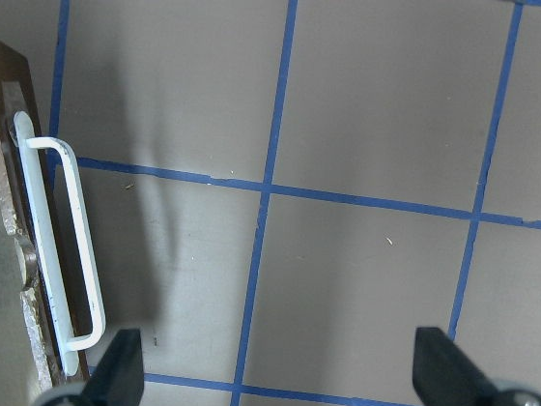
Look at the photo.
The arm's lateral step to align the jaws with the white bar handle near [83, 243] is 14.2 cm left.
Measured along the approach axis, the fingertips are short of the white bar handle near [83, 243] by 19.4 cm.
